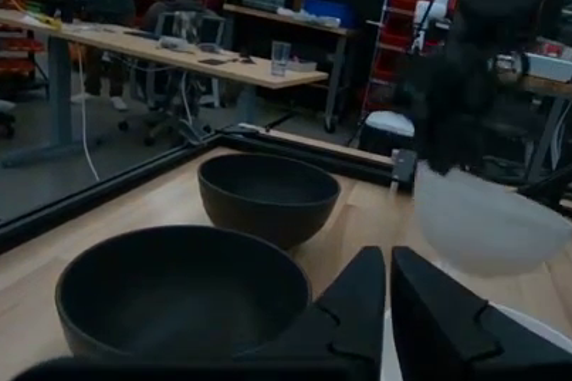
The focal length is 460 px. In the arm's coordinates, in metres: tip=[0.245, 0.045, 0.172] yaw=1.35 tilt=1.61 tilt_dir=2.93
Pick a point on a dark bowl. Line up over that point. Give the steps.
Dark bowl: pixel (180, 293)
Spot straight below the gripper: below the image
Offset right in the image ≈ -0.109 m
Offset up in the image ≈ 0.201 m
Image right, in the arm's axes = (cos(yaw), sin(yaw)) = (cos(1.35), sin(1.35)) = (0.219, 0.976)
Image up, in the arm's axes = (-sin(yaw), cos(yaw)) = (-0.976, 0.219)
Move = offset right * image right + offset up * image up = -0.109 * (0.219, 0.976) + 0.201 * (-0.976, 0.219) = (-0.220, -0.062) m
New position = tip + move = (0.245, 0.045) + (-0.220, -0.062) = (0.025, -0.017) m
Distance to move = sqrt((-0.220)^2 + (-0.062)^2) = 0.229 m
Lined up before moving (within 0.02 m)? 0.229 >= 0.02, so no
